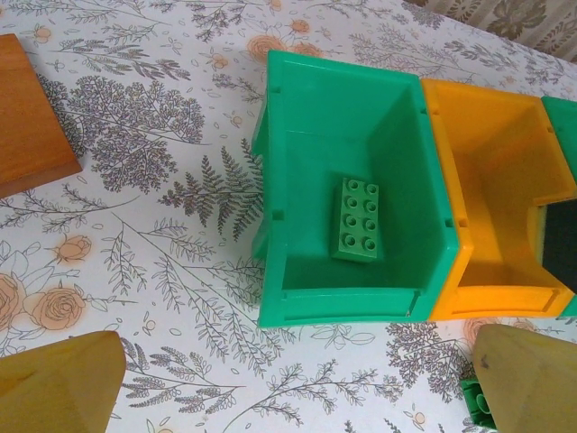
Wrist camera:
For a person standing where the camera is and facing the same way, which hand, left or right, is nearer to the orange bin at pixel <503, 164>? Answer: right
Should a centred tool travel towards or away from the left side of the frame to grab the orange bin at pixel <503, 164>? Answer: away from
